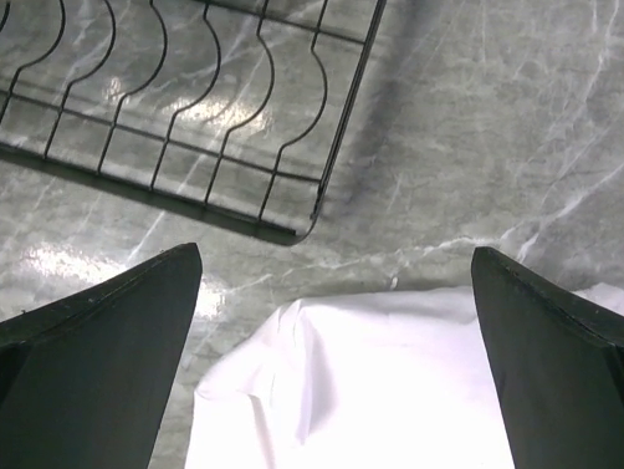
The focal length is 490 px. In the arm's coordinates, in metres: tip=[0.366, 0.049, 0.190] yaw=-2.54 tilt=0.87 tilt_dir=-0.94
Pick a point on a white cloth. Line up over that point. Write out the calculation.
White cloth: pixel (361, 397)
Going straight down, the gripper lands at: (354, 221)
Offset right in the image ≈ 0.005 m
Offset up in the image ≈ -0.114 m
Image right, in the arm's axes = (cos(yaw), sin(yaw)) = (cos(-2.54), sin(-2.54)) = (-0.824, -0.566)
Image up, in the arm's axes = (-sin(yaw), cos(yaw)) = (0.566, -0.824)
Move = offset right * image right + offset up * image up = 0.005 * (-0.824, -0.566) + (-0.114) * (0.566, -0.824) = (-0.069, 0.091) m
Target = tip + move = (0.366, 0.049) + (-0.069, 0.091) = (0.297, 0.140) m
Length of the move = sqrt((-0.069)^2 + 0.091^2) = 0.114 m
Lined up to begin with (within 0.02 m)? 0.114 >= 0.02, so no
